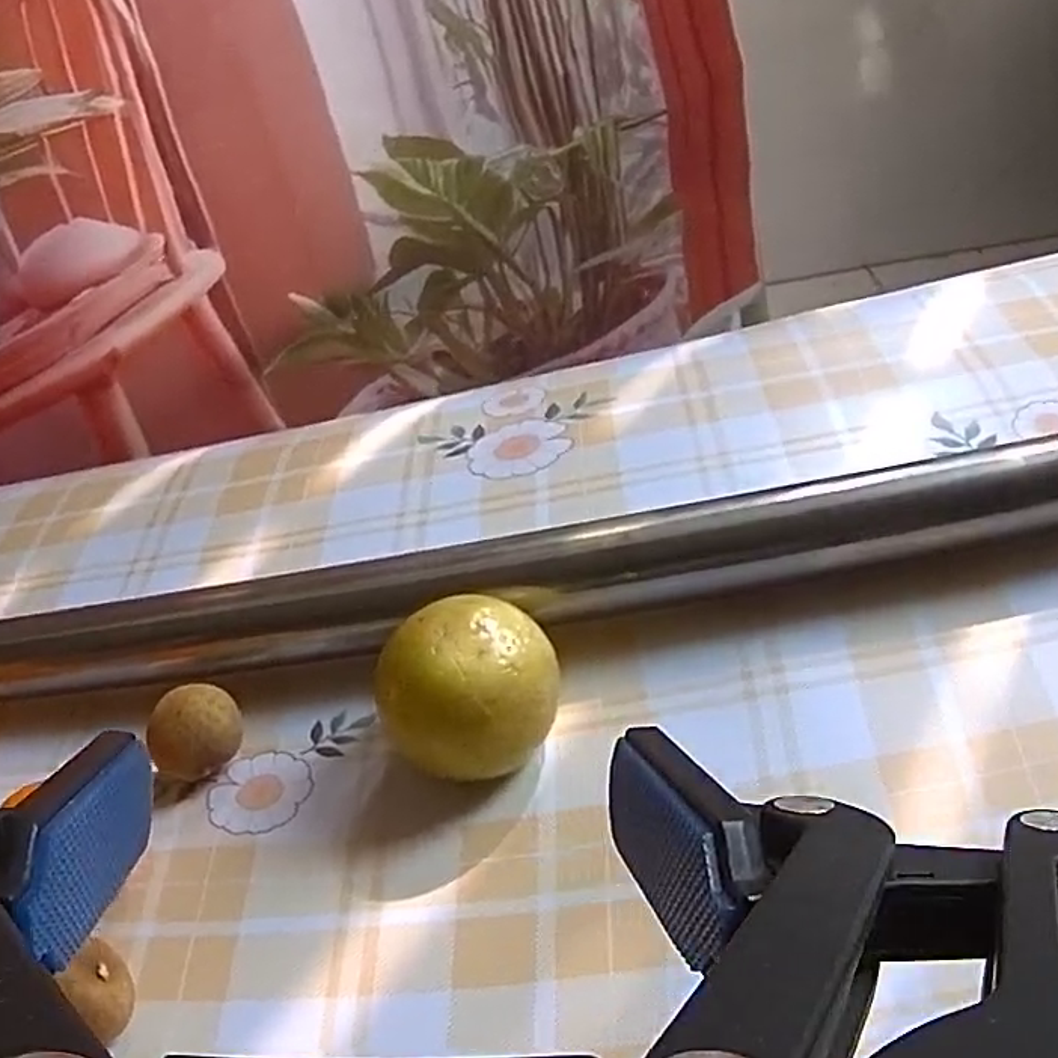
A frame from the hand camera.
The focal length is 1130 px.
(1) Planning a pinch grasp: is the greenish-yellow citrus at (467, 689) narrower than the 7 cm finger gap? (Y/N)
Solution: Y
(2) What's the distance between the greenish-yellow citrus at (467, 689) and the steel pole at (585, 558)?
Solution: ~6 cm
(3) At what distance from the camera does the greenish-yellow citrus at (467, 689) appear?
Solution: ~27 cm
(4) How far into the scene is the steel pole at (585, 558), counting from the camera?
Solution: ~31 cm
